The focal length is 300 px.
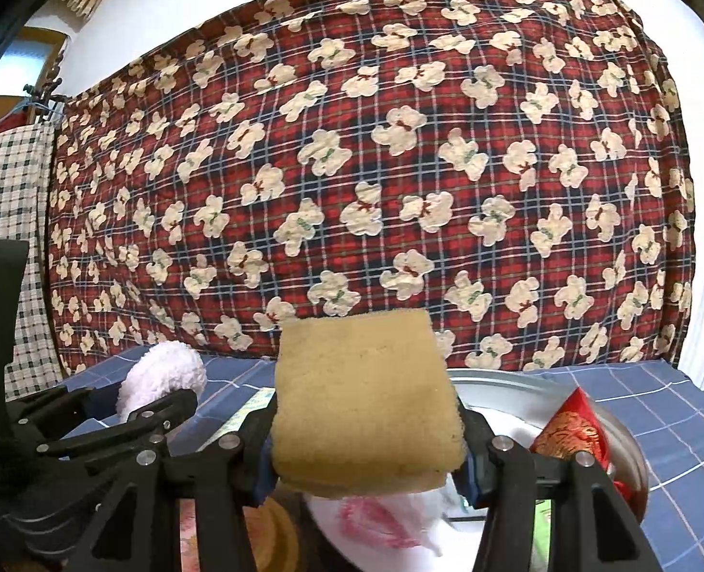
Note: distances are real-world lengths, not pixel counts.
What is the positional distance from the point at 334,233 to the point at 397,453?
0.370 meters

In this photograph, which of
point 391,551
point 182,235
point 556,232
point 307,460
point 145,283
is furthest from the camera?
point 145,283

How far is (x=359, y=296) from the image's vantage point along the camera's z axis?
434mm

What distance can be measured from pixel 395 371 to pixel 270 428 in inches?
1.74

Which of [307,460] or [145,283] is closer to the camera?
[307,460]

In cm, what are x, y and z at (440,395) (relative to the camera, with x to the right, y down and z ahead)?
(2.7, 3.3, 8.2)

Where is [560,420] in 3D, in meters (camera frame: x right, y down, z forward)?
(0.171, 0.108, 0.179)

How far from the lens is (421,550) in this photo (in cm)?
12.8

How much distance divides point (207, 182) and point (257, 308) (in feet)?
0.761

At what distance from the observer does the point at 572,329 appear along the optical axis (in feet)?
1.263

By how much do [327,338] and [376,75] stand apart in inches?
17.06

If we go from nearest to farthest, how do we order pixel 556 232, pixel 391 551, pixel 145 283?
pixel 391 551 < pixel 556 232 < pixel 145 283

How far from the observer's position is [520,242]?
38.8 centimetres

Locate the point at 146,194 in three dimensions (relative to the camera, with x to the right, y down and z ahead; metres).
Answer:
(-0.408, -0.190, 0.465)

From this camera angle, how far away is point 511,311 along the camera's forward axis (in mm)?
408

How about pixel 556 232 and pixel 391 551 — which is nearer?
pixel 391 551

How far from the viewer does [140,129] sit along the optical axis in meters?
0.477

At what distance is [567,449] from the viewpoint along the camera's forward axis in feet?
0.511

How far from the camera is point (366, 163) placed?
15.29 inches

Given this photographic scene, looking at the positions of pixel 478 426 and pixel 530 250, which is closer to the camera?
pixel 478 426

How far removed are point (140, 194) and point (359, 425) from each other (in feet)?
2.062

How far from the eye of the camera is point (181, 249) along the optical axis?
465 millimetres

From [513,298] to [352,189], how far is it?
0.289 meters
